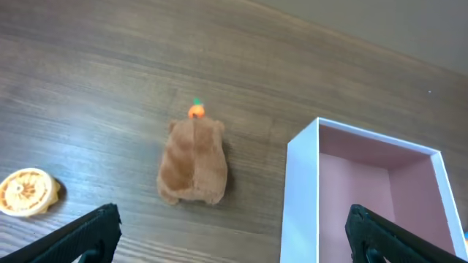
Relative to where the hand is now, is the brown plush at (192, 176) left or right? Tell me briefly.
To reach the brown plush at (192, 176), the hand has to go left.
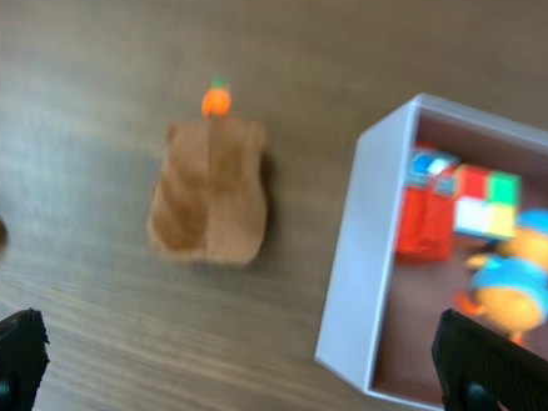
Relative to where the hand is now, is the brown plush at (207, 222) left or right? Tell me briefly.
To reach the brown plush at (207, 222), the hand has to go left.
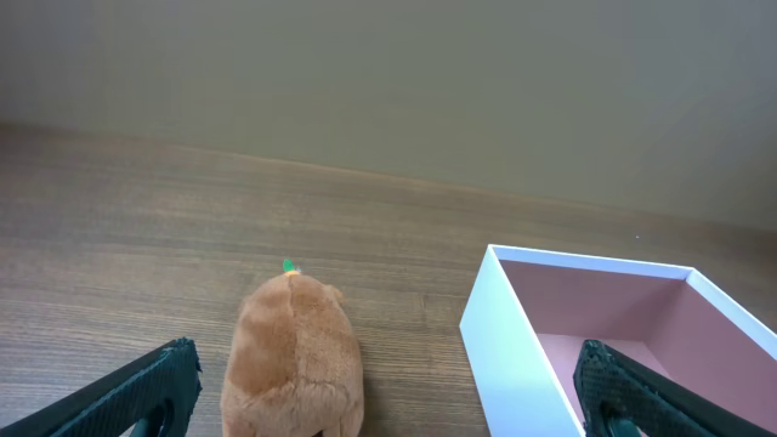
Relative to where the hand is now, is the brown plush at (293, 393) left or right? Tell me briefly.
To reach the brown plush at (293, 393), the hand has to go left.
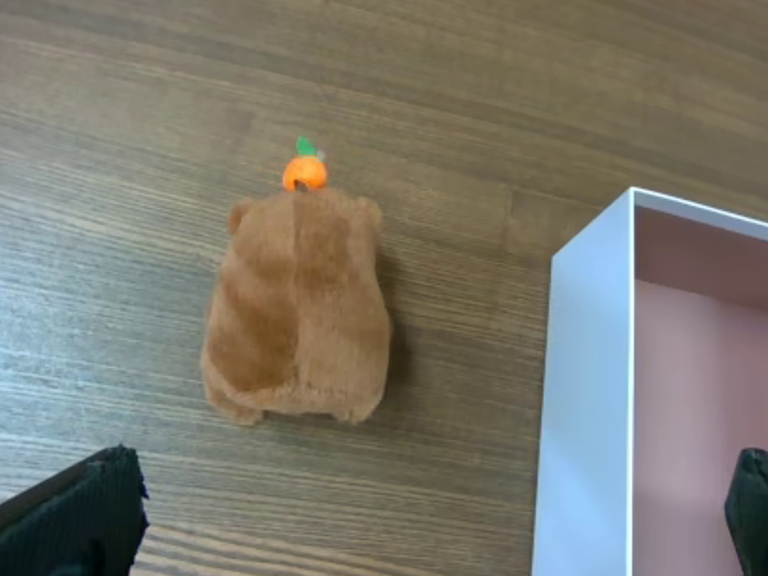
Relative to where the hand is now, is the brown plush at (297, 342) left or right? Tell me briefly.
To reach the brown plush at (297, 342), the hand has to go left.
